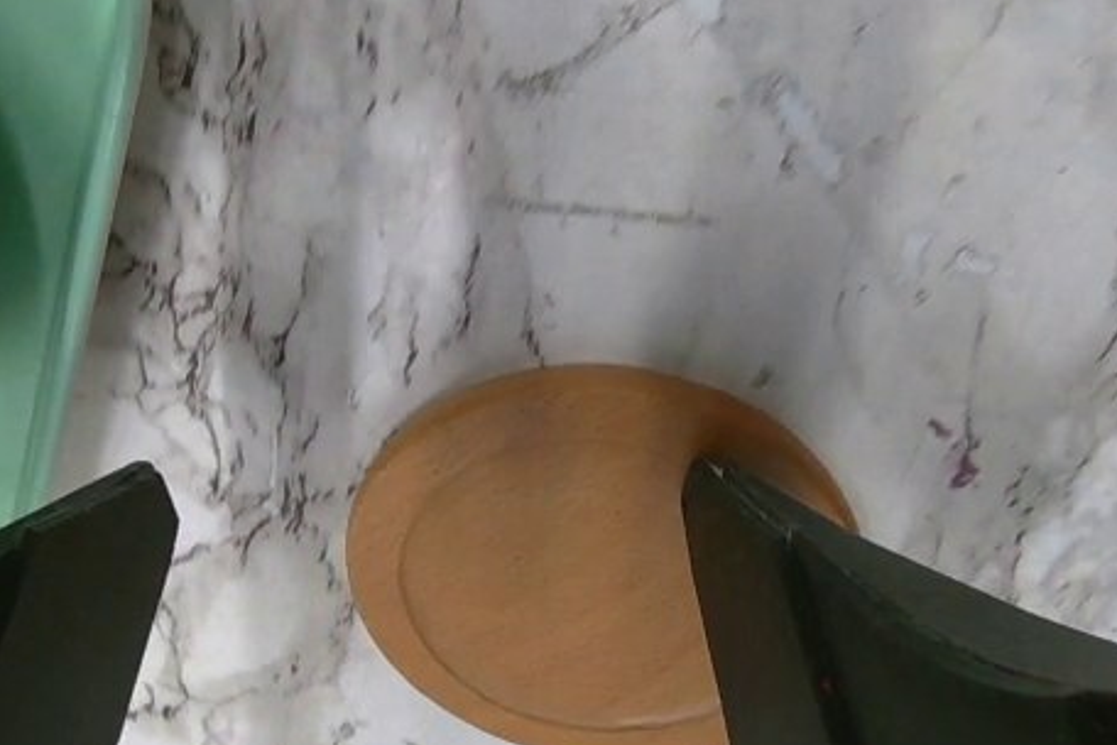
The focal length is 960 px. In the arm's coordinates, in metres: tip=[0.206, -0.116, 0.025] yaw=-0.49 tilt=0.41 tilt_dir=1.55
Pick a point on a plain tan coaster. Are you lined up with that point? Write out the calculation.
Plain tan coaster: at (518, 552)
Spot straight below the gripper: (442, 445)
Gap right in the image ≈ 0.014 m
Gap up in the image ≈ -0.020 m
Image right, in the arm's axes = (cos(yaw), sin(yaw)) = (cos(-0.49), sin(-0.49)) = (0.882, -0.471)
Image up, in the arm's axes = (-sin(yaw), cos(yaw)) = (0.471, 0.882)
Move = gap right · image right + gap up · image up = 0.014 · (0.882, -0.471) + (-0.020) · (0.471, 0.882) = (0.003, -0.024) m
New position = tip + move = (0.206, -0.116) + (0.003, -0.024) = (0.209, -0.140) m
Length of the move = √(0.003² + (-0.024)²) = 0.024 m
Lined up (within 0.02 m)? 0.024 ≥ 0.02, so no
